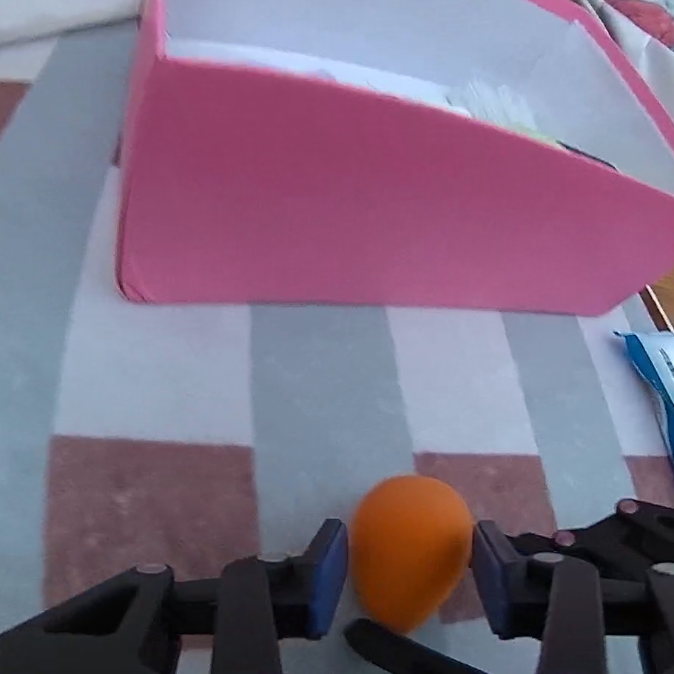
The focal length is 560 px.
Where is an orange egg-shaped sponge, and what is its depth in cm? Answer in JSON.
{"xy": [410, 527], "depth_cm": 16.1}
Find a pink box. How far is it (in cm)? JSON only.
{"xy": [299, 153], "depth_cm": 14.9}
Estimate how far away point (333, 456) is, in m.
0.204
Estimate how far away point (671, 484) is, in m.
0.296
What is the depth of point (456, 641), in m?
0.191
